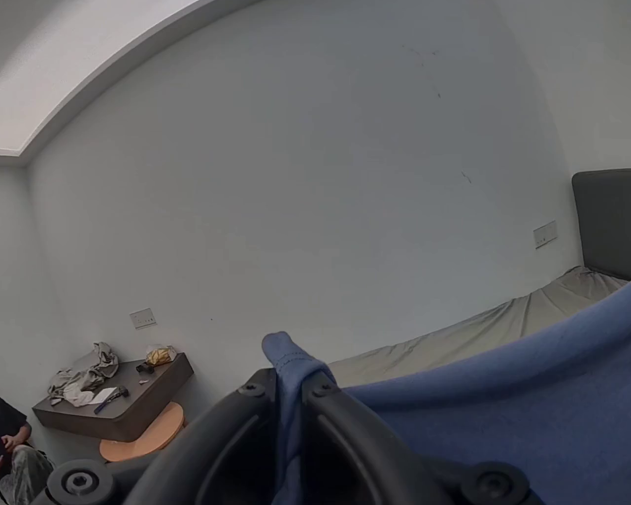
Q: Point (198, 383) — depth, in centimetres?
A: Maybe 139.9 cm.
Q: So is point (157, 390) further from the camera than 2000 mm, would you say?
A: no
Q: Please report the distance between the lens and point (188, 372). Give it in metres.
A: The depth is 1.334 m.
